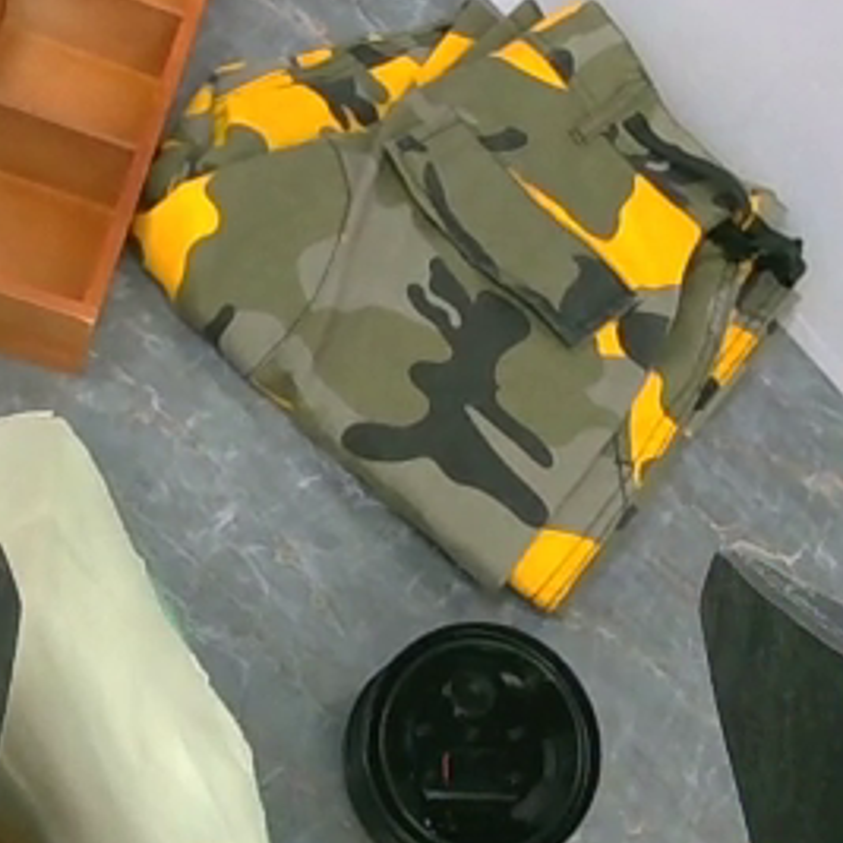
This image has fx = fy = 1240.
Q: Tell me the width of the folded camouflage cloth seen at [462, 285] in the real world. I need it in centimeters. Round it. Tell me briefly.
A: Looks like 26cm.
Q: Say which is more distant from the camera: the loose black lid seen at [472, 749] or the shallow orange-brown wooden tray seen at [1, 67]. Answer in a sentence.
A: My answer is the shallow orange-brown wooden tray.
